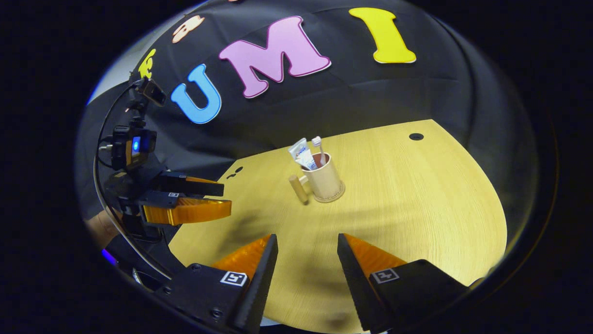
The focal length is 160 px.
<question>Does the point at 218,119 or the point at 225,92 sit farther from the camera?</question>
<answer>the point at 218,119</answer>
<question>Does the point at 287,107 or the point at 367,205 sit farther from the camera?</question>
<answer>the point at 287,107</answer>
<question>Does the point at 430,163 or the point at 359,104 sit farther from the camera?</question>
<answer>the point at 359,104</answer>
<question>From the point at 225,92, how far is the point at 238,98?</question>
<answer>7.1 cm</answer>
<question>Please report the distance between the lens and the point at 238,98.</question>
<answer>55.2 cm</answer>
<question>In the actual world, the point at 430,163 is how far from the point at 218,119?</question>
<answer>84.8 cm</answer>
